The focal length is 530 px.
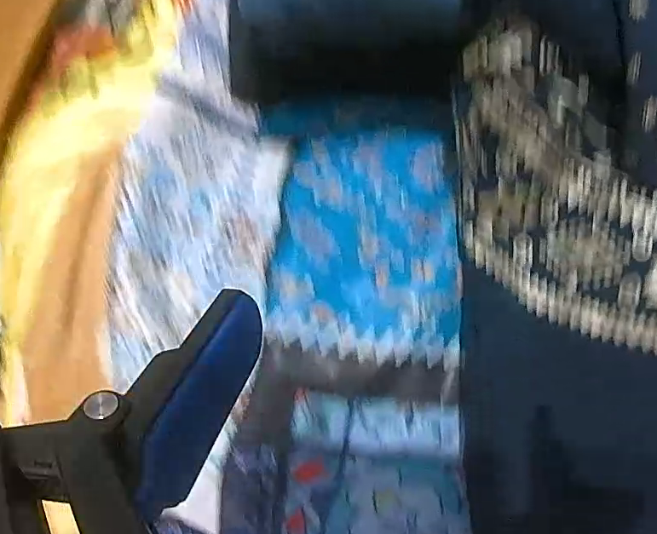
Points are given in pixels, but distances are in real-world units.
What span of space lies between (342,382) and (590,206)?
0.539ft

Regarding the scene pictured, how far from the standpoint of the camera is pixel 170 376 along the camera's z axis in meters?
0.090

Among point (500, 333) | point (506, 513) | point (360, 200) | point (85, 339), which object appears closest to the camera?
point (506, 513)

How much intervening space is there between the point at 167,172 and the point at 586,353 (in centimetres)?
25.2

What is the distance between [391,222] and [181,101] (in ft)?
0.519

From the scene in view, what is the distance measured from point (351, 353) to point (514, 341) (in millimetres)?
87

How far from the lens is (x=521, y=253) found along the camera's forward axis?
256mm

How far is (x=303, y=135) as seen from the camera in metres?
0.345

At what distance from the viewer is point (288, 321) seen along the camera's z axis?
11.27 inches

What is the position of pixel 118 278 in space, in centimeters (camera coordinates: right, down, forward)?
(-11.7, 1.1, 27.6)

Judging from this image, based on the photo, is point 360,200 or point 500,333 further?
point 360,200

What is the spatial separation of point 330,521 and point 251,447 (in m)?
0.056

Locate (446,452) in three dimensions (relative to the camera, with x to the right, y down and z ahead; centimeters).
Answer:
(5.6, 10.1, 26.4)

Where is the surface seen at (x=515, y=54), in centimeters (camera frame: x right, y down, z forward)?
(9.3, -10.8, 23.8)

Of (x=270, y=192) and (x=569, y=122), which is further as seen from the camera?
(x=270, y=192)

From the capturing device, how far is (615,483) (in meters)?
0.197

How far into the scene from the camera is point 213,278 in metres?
0.303

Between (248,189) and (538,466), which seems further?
(248,189)

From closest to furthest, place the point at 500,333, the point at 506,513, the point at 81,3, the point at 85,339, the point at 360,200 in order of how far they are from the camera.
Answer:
the point at 506,513 < the point at 500,333 < the point at 85,339 < the point at 360,200 < the point at 81,3

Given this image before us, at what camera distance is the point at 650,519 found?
0.594 ft

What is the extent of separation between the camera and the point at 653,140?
0.237m

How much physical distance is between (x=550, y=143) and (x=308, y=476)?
0.226 meters

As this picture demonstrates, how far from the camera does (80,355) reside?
27.7 centimetres
